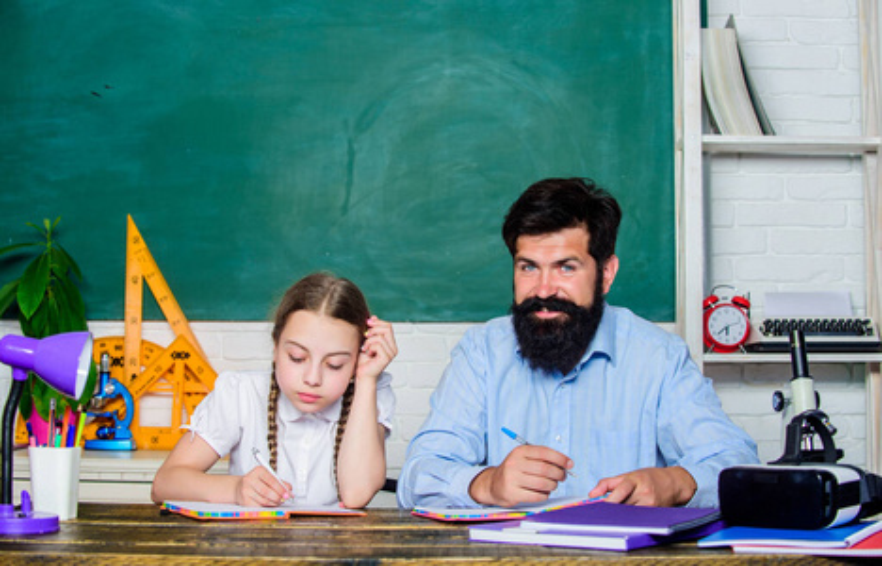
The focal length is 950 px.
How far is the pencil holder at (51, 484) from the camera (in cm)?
139.5
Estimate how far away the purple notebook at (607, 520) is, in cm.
117.1
